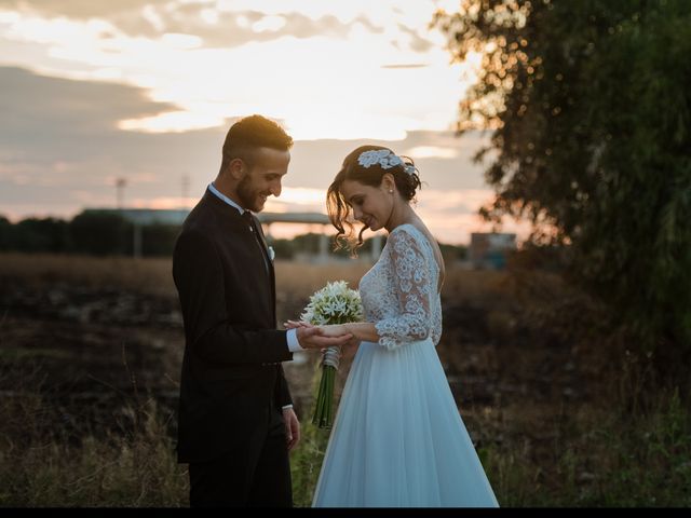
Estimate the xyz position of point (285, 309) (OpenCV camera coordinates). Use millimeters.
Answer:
(-1739, 1457, 24922)

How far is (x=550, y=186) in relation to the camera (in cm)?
1091

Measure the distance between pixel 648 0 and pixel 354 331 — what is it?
770 cm

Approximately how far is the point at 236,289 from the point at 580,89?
763cm

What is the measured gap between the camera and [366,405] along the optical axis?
14.1 ft

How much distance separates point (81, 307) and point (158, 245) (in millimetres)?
34966

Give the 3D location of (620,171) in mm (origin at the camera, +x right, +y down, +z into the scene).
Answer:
(3171, -1015, 9906)

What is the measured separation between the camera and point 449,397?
4.32 metres

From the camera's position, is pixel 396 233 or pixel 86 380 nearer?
pixel 396 233

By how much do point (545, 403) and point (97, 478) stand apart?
7.89 m

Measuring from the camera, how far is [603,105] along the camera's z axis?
32.9ft

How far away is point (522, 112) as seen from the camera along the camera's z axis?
11266 mm

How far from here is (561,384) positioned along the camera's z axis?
1398 centimetres

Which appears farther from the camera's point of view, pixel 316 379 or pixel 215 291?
pixel 316 379

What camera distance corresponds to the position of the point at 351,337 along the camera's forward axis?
4.14m

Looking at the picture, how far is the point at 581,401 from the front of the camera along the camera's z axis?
39.9 ft

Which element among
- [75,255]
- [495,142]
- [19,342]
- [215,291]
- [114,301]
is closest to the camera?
[215,291]

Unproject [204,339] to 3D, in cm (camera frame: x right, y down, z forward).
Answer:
(-61, 35, 371)

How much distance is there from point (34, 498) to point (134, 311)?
2048 cm

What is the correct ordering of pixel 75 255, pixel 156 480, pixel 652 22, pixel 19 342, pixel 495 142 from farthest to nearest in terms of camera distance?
pixel 75 255 → pixel 19 342 → pixel 495 142 → pixel 652 22 → pixel 156 480

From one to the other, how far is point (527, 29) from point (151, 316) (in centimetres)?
1637

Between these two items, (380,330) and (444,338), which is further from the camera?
(444,338)

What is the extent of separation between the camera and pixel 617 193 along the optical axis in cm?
989
